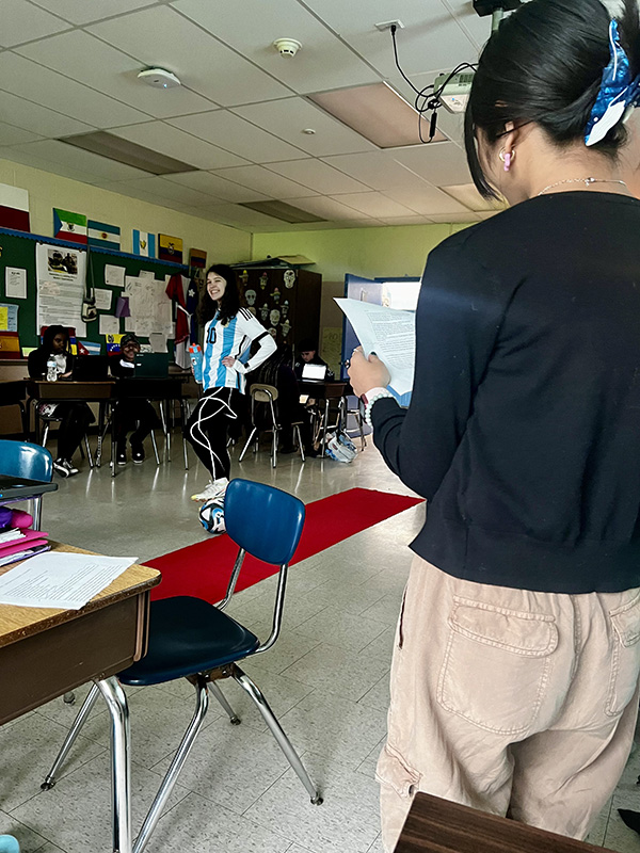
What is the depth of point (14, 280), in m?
6.789
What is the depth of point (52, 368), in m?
5.812
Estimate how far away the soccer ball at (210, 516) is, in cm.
395.1
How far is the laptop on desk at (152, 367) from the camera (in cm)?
664.8
